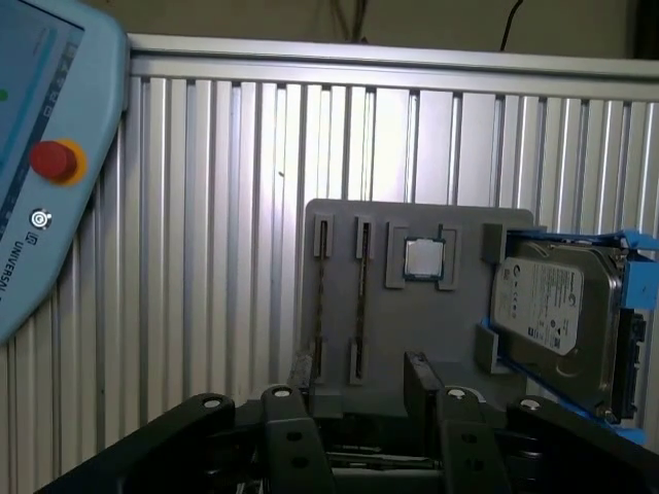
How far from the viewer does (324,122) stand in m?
0.363

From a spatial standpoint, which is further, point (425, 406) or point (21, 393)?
point (21, 393)

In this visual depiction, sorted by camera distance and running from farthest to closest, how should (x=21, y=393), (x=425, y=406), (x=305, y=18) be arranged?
(x=305, y=18) → (x=21, y=393) → (x=425, y=406)

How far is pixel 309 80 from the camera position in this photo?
358 mm

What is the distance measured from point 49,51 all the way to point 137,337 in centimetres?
24.7

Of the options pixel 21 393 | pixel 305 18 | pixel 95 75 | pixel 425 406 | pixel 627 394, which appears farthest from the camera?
pixel 305 18

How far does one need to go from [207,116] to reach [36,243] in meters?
0.176

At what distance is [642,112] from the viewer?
37.0cm

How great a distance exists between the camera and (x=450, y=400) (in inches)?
4.22

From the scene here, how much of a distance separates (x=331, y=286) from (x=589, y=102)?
0.291m

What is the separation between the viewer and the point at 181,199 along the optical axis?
1.191 feet

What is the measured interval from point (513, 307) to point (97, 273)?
363 mm

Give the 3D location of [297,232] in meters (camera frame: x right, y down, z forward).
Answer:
(-0.030, -0.018, 0.369)

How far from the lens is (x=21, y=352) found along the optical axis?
369 mm

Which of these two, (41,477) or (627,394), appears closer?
(627,394)

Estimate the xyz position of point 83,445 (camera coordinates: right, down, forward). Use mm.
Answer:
(-231, 181, 377)

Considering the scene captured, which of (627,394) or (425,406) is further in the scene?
(627,394)

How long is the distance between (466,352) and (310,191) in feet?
0.674

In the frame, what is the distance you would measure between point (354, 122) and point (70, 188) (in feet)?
0.801

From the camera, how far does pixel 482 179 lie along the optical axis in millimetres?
370

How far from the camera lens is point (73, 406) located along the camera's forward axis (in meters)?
0.374

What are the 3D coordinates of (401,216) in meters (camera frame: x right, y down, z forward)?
(0.063, -0.031, 0.362)

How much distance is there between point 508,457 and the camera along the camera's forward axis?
10.5 centimetres
